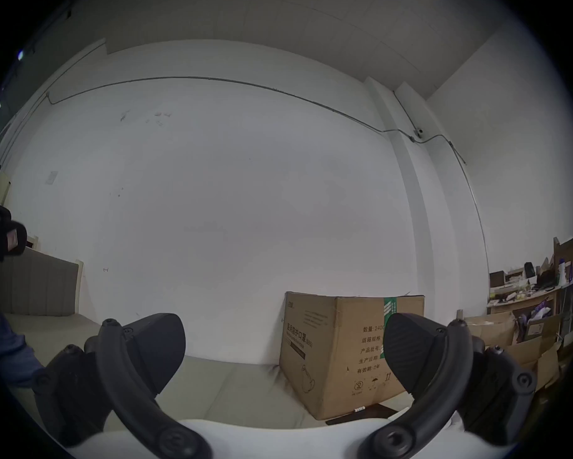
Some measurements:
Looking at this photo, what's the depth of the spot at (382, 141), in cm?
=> 210.9 centimetres
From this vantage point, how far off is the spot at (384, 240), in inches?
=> 59.3 inches
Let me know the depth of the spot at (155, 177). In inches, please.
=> 41.8 inches
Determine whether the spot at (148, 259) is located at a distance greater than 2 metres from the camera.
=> no
